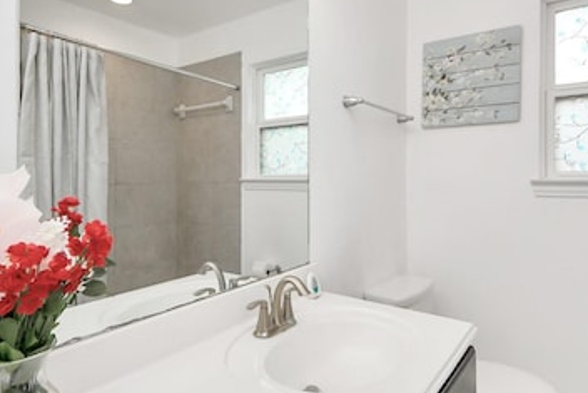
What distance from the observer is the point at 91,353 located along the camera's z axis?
2.56 feet

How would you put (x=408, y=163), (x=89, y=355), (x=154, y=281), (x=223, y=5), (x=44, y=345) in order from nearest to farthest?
(x=44, y=345) < (x=89, y=355) < (x=154, y=281) < (x=223, y=5) < (x=408, y=163)

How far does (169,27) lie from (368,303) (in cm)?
100

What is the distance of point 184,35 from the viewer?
101 centimetres

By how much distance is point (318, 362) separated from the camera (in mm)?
1150

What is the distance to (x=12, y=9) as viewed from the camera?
66 centimetres

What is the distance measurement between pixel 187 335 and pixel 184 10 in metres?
0.83

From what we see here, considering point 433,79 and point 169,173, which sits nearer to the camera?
point 169,173

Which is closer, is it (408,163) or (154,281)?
(154,281)

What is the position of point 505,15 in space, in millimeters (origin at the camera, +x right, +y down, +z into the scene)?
(1005, -869, 1873)

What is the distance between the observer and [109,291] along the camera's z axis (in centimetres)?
85

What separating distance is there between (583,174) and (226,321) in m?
1.70

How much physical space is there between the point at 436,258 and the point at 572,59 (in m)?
1.14

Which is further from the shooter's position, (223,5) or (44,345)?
(223,5)

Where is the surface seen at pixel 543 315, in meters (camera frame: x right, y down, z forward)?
(1.12, 0.52, 1.90)

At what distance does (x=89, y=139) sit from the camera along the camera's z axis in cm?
81

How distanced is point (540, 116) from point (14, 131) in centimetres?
201

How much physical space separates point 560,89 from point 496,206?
61cm

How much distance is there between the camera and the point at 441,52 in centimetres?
204

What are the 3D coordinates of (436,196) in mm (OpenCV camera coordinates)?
(737, -13, 2118)

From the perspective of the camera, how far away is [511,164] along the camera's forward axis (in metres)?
1.91

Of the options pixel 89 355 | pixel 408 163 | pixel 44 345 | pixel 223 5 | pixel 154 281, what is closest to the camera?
pixel 44 345

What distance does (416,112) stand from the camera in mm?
2148
